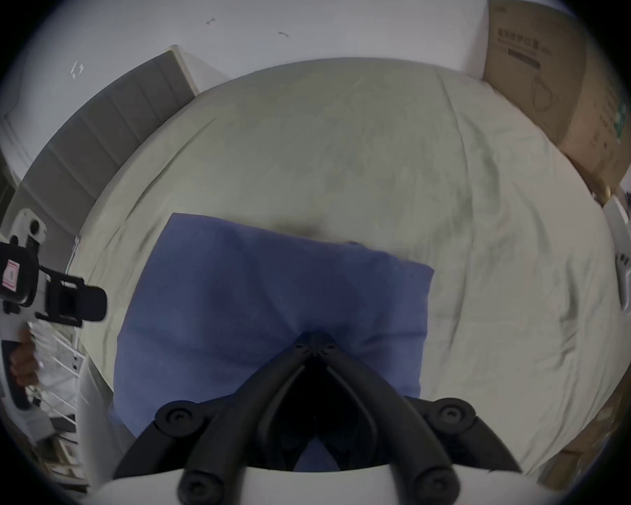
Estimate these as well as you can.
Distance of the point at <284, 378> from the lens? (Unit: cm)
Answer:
It's roughly 6.7 centimeters from the lens.
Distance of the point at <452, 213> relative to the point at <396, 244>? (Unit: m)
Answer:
Straight line: 0.062 meters.
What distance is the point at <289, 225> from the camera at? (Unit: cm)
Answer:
15.6 centimeters or so.
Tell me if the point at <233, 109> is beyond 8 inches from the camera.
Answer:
yes
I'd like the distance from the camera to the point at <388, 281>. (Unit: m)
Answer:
0.119 meters.
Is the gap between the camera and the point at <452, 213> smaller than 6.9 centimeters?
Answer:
no
